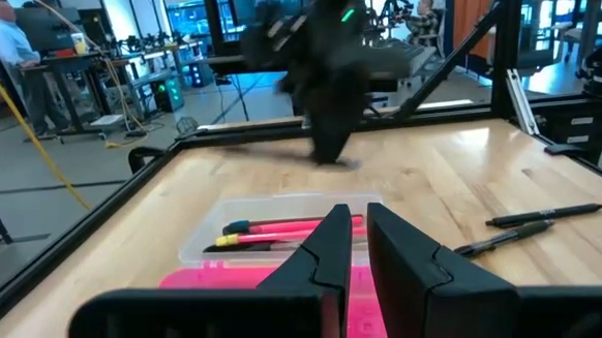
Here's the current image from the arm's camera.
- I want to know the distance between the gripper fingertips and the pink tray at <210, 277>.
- approximately 10.1 inches
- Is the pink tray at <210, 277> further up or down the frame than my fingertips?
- down
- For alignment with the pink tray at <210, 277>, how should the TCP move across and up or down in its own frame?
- left: 4.7 inches, down: 6.4 inches
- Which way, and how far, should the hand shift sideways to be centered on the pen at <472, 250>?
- right: 5.7 inches
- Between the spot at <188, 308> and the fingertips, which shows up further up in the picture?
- the fingertips
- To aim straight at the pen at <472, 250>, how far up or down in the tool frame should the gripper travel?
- down: 6.2 inches
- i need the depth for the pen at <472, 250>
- approximately 13.7 inches
